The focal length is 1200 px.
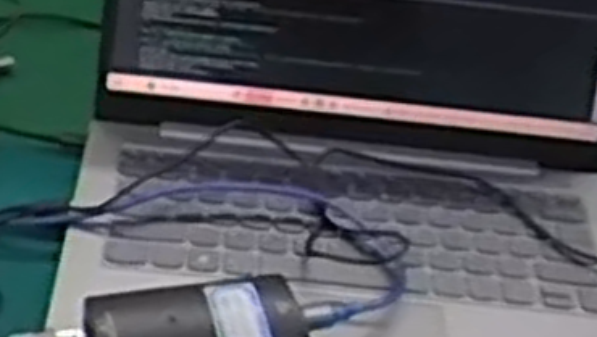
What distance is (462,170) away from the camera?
0.719 m

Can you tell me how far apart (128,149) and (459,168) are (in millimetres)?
198

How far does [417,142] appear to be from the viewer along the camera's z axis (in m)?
0.732

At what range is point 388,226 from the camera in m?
0.672

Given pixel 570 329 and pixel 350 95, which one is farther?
pixel 350 95

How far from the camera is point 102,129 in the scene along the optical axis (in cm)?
72.3

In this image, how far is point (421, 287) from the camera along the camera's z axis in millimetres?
636

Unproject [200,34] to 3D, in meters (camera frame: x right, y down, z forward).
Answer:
(-0.059, -0.081, 0.721)

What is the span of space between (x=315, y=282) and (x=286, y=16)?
0.566 ft

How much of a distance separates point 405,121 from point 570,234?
118 mm

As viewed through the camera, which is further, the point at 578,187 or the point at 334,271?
the point at 578,187

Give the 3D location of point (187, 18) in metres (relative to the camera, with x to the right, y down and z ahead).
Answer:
(-0.067, -0.091, 0.719)

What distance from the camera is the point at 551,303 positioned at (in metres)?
0.645

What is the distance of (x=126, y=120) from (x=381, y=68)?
159 millimetres

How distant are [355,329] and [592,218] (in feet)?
0.561

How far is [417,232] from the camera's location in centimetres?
67.2

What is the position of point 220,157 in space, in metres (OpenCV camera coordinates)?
(-0.047, -0.007, 0.715)

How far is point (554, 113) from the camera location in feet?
2.404

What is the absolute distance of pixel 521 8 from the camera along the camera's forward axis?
27.93 inches

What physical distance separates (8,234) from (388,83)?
242 mm

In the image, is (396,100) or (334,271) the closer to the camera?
(334,271)
